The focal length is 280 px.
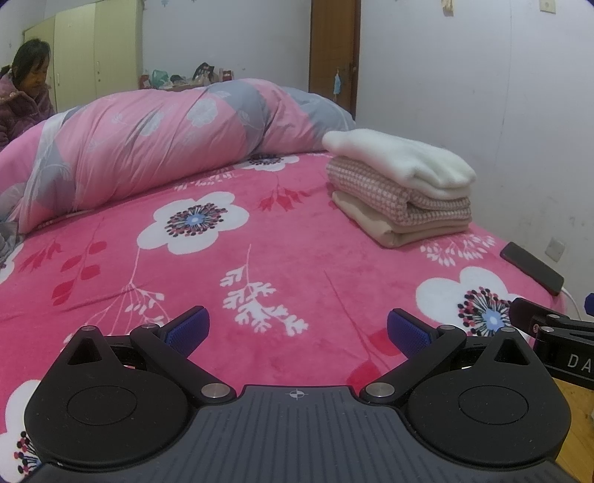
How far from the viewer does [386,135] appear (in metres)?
0.483

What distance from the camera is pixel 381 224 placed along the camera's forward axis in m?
0.479

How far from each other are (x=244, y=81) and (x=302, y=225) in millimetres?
575

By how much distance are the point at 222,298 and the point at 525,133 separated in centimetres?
127.9

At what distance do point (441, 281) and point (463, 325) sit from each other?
3.74 inches

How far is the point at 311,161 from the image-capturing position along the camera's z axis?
0.885 m

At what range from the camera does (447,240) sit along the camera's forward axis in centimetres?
49.5

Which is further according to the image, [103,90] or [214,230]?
[103,90]

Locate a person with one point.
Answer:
[26, 96]

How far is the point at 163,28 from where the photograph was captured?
1616mm

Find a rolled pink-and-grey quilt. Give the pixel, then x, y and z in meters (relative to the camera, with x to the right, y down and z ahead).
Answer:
(159, 148), at (-0.352, -0.244, 0.619)

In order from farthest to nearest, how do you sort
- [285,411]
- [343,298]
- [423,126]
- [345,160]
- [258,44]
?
[258,44], [423,126], [345,160], [343,298], [285,411]

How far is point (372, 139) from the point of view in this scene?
0.470 m

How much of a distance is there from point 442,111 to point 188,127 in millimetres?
1250

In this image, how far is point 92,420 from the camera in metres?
0.038

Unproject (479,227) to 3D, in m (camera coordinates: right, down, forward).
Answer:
(0.419, -0.040, 0.548)

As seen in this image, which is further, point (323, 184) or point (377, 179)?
point (323, 184)

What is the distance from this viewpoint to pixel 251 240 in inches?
19.72

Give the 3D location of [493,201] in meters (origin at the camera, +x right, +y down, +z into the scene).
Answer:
(0.922, -0.204, 1.073)
